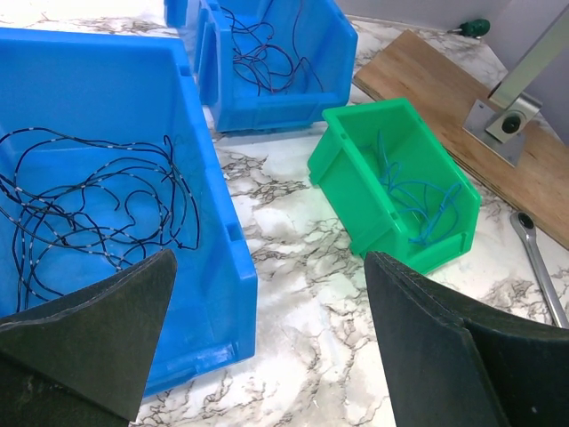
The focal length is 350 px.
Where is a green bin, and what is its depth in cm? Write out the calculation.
Location: (347, 164)
Endpoints: (348, 106), (440, 265)
Apparent span = √((440 − 348)² + (265 − 106)²) = 184 px
Real span ≈ 18.6 cm
Depth = focal length × real span / apparent span = 350 × 18.6 / 184 = 35.4 cm
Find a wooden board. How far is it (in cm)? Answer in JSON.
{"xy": [410, 70], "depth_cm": 55.4}
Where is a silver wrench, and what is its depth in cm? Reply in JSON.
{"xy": [522, 222], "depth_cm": 46.6}
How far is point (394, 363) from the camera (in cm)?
11.5
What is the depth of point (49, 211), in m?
0.269
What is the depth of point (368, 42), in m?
0.582
